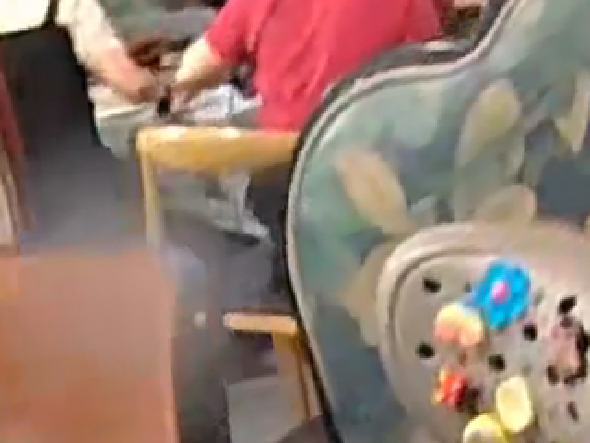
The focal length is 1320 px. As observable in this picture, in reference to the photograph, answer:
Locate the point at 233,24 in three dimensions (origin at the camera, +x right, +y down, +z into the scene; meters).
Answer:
(-0.111, -0.363, 2.496)

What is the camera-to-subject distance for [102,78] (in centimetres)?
267.6

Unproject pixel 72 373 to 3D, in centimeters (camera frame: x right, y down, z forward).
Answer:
(-41.9, 29.1, 259.1)

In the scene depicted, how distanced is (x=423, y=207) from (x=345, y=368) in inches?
4.18

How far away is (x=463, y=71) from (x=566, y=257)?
0.115 metres

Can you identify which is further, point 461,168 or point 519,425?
point 461,168

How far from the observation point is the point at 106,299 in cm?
253.9

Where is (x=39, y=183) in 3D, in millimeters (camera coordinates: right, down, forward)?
(-523, -77, 2831)

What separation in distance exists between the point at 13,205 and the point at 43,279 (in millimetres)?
151

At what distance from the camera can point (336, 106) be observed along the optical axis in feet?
2.233

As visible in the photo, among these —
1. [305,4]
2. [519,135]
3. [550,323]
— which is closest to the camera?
[550,323]

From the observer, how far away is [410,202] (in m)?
0.634

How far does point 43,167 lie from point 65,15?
1.146 ft

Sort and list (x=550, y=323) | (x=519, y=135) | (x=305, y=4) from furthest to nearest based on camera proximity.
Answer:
(x=305, y=4)
(x=519, y=135)
(x=550, y=323)

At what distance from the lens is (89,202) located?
2895mm

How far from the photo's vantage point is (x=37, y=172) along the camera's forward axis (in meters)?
2.823

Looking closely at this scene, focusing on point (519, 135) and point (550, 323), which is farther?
point (519, 135)

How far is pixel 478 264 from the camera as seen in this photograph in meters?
0.546

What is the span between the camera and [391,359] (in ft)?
1.906

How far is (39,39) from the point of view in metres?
2.670

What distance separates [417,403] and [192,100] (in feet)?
6.858

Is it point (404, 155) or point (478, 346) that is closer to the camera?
point (478, 346)

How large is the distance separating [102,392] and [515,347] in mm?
2119
